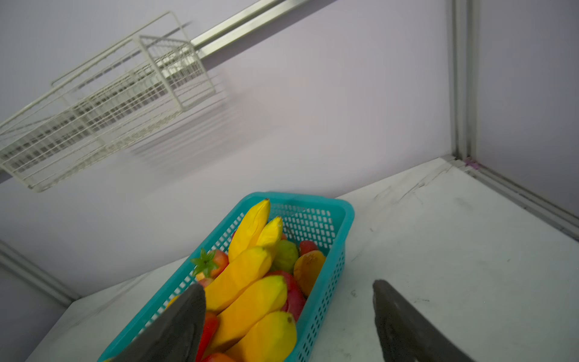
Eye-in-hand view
[request] Suppose the gripper slides to the right. Is it moving away from the teal basket near (318, 219)? Reply YES or NO.
[reply] NO
[request] gripper right or left of the red fruit near (294, 304)?
[reply] left
[request] Which direction in the image, down or up, should the red fruit near (294, 304) be moved toward the teal basket near (318, 219)?
[reply] up
